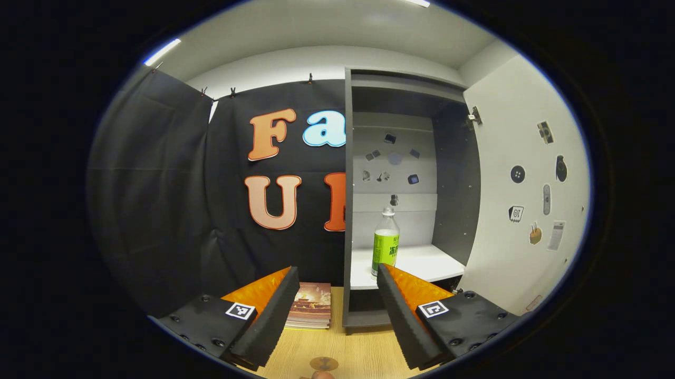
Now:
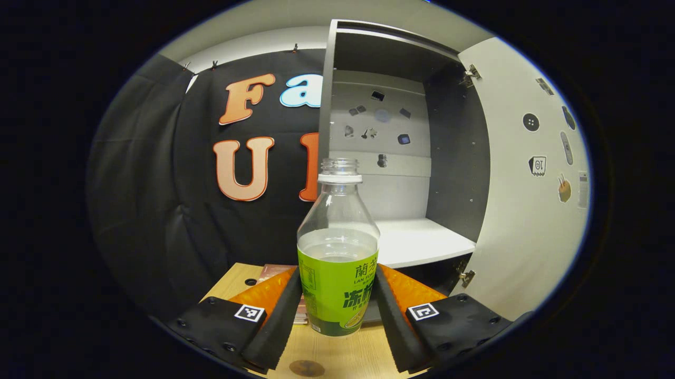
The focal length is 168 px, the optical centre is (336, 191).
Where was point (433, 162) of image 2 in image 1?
[439, 197]
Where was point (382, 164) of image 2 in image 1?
[394, 203]
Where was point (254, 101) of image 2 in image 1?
[279, 138]
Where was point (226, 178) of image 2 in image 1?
[258, 209]
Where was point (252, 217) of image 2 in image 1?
[281, 241]
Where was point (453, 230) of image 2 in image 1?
[451, 255]
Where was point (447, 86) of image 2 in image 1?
[452, 124]
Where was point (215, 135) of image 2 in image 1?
[245, 169]
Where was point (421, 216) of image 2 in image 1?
[427, 243]
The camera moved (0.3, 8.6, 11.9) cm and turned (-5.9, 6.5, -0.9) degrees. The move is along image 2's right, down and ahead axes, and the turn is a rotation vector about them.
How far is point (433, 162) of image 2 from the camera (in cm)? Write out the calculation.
In image 1: (439, 197)
Lens distortion: too large to triangulate
Depth ≈ 50.5 cm
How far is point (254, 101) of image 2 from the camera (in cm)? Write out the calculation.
In image 1: (279, 138)
Lens distortion: too large to triangulate
Depth ≈ 62.4 cm
